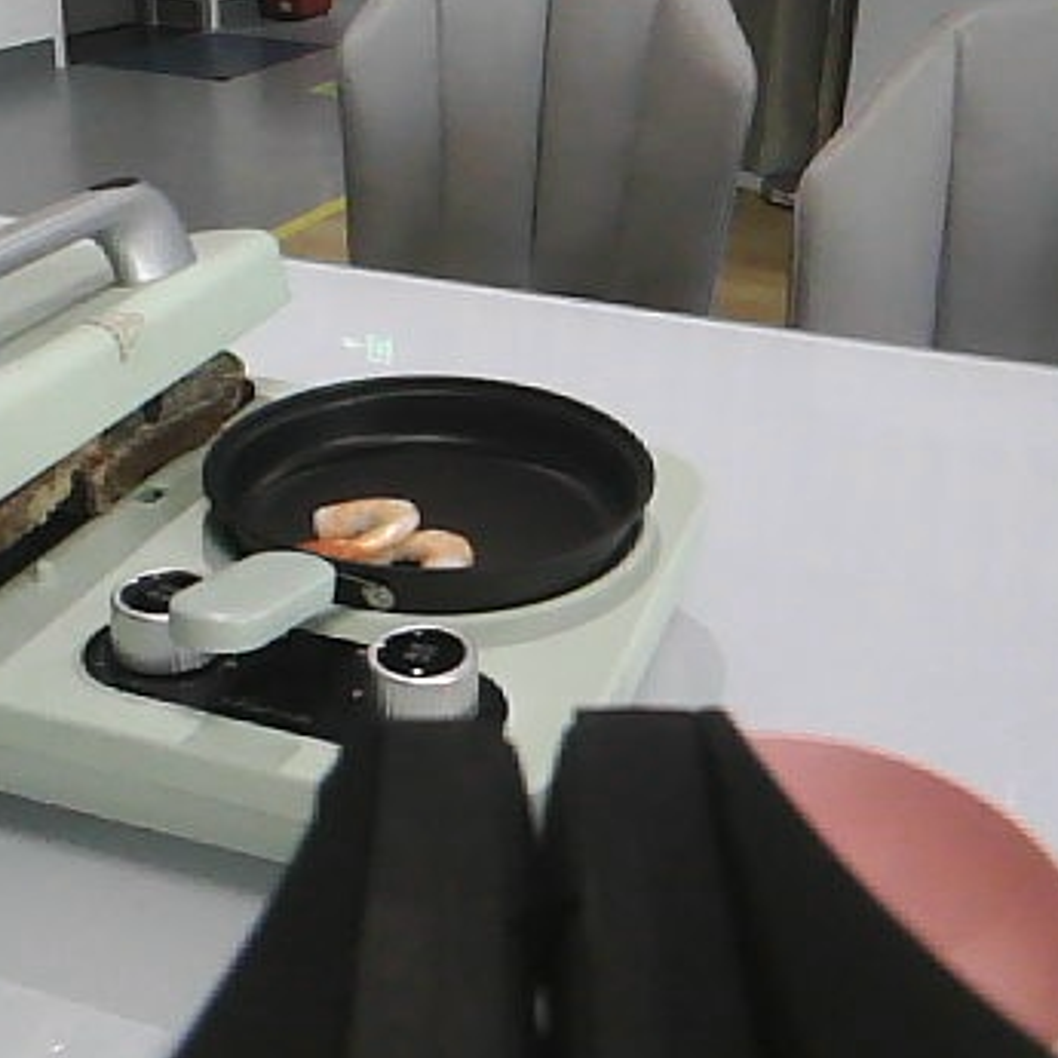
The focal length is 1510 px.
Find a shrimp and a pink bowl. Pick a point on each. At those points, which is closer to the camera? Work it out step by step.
Shrimp: pixel (366, 529), depth: about 51.8 cm
Pink bowl: pixel (973, 881), depth: about 40.9 cm
Compare the depths: 40.9 < 51.8
Closer: pink bowl
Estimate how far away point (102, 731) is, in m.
0.427
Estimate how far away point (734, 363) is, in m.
0.863
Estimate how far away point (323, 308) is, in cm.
92.7
